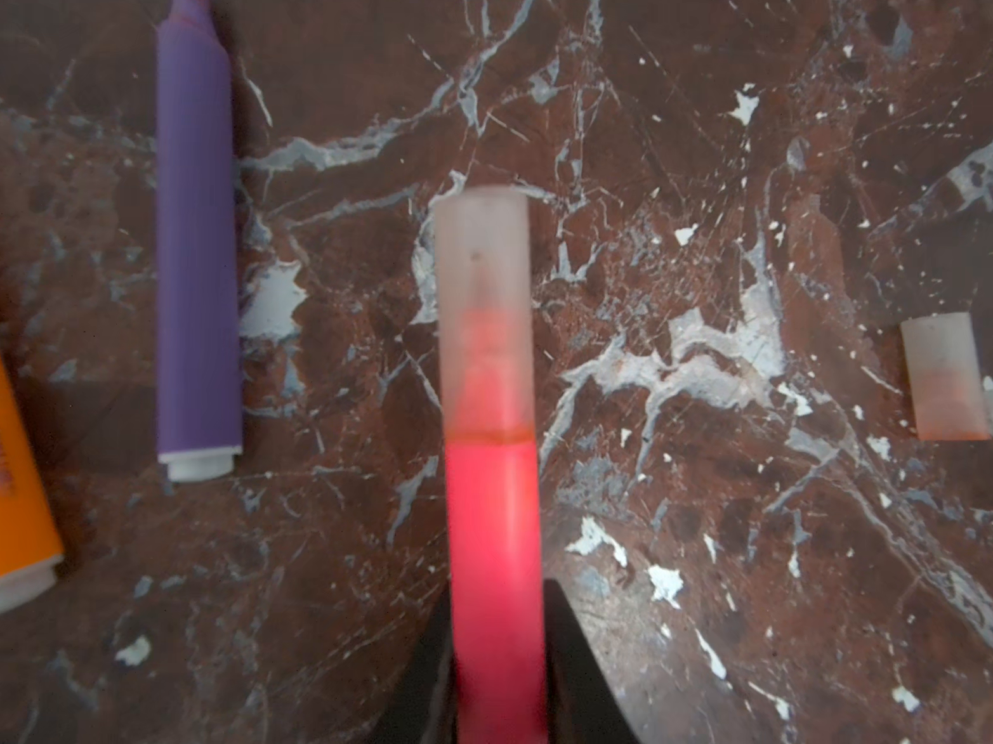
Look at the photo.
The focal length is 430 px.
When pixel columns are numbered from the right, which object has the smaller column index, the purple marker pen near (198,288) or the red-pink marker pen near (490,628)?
the red-pink marker pen
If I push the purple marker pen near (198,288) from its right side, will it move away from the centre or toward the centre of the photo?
away from the centre
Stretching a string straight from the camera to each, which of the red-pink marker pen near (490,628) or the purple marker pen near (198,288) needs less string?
the red-pink marker pen
